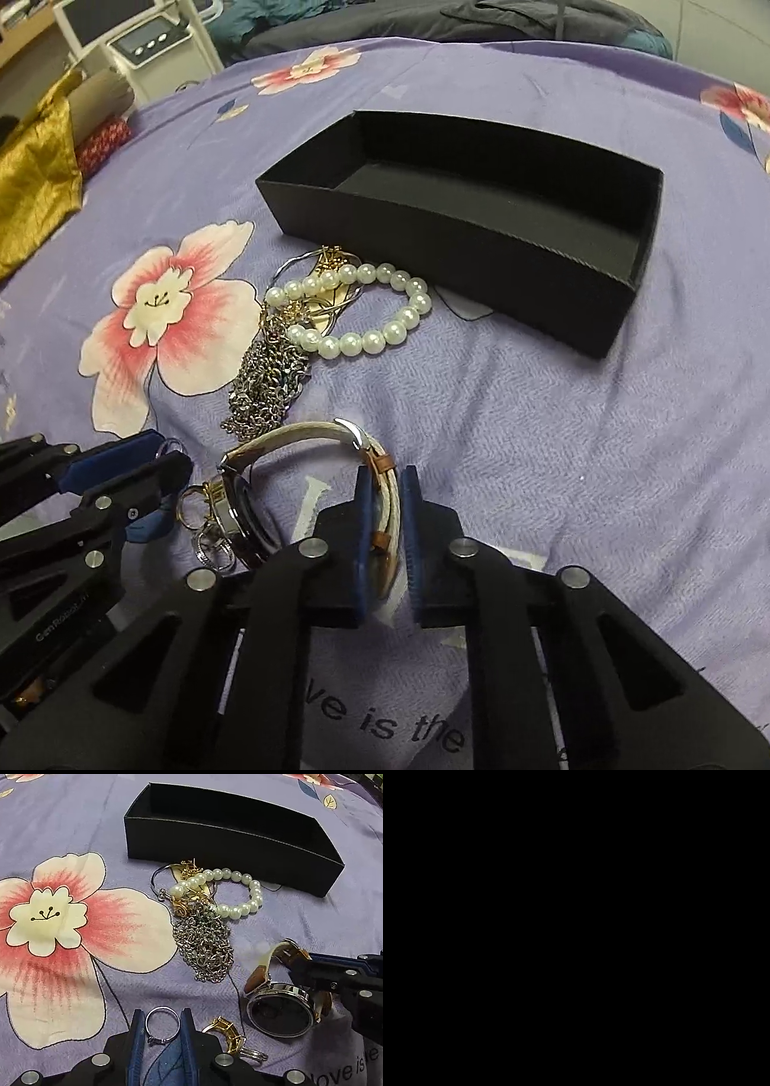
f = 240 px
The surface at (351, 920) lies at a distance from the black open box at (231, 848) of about 13.8 cm.
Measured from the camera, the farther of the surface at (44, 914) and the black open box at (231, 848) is the black open box at (231, 848).
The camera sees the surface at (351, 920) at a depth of 19.6 cm.
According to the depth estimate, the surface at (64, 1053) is 9.8 cm from the camera.
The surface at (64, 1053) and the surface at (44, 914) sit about 9.8 cm from each other.
